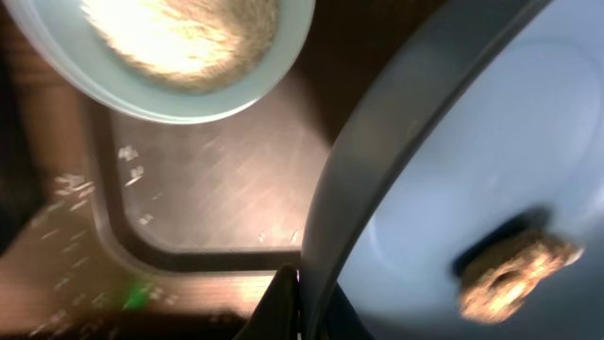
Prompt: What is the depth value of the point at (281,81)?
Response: Around 188 mm.

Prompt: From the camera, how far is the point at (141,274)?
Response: Looks like 228 mm.

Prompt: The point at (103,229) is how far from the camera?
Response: The depth is 211 mm.

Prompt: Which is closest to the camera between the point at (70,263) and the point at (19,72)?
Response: The point at (19,72).

